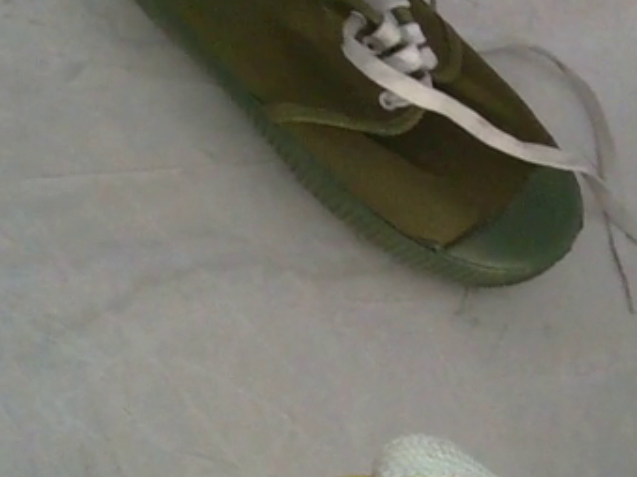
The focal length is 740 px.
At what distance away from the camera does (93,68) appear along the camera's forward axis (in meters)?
0.321

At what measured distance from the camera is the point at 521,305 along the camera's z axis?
13.74 inches

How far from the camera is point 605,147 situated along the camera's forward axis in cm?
39.2

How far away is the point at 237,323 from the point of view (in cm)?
30.7

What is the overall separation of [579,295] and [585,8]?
175 millimetres

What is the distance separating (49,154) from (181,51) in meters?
0.075

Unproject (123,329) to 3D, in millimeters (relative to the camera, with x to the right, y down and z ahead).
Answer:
(-75, 35, 293)

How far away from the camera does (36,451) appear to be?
0.272 m

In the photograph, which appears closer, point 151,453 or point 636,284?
point 151,453

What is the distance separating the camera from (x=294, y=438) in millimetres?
300

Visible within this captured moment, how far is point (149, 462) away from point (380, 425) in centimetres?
9.5

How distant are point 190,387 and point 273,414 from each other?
35mm

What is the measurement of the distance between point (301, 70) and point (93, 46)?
94 mm

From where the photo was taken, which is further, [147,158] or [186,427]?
[147,158]

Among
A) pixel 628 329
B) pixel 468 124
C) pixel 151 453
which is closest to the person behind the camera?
pixel 151 453

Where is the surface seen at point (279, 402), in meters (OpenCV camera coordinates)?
(-0.016, 0.067, 0.302)

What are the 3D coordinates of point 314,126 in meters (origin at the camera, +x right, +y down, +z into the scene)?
(-0.001, -0.045, 0.298)

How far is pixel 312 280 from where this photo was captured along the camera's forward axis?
1.056 feet

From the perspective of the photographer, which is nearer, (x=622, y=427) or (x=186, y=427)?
(x=186, y=427)

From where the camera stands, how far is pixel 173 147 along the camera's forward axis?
32.1 cm

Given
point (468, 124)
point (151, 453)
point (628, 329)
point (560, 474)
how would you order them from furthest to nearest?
point (628, 329) > point (560, 474) > point (468, 124) > point (151, 453)

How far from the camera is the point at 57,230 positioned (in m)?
0.297

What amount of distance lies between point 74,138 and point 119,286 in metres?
0.065
